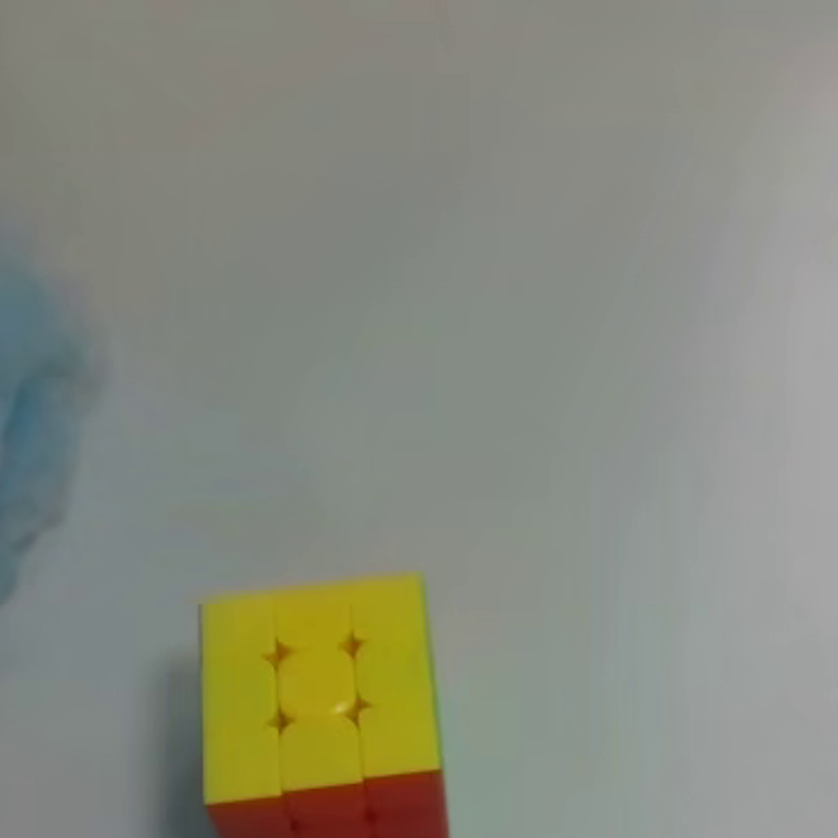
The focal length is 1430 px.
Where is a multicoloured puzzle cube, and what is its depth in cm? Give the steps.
Pixel: (322, 709)
Edge pixels: (203, 740), (436, 719)
Size in pixels = √((436 - 203)² + (740 - 719)²) = 234 px
True size ≈ 4.4 cm
Distance from the camera = focal length × true size / size in pixels = 1430 × 4.4 / 234 = 26.9 cm
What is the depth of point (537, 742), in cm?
31.9
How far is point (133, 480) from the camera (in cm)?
36.5
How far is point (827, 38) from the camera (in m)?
0.43
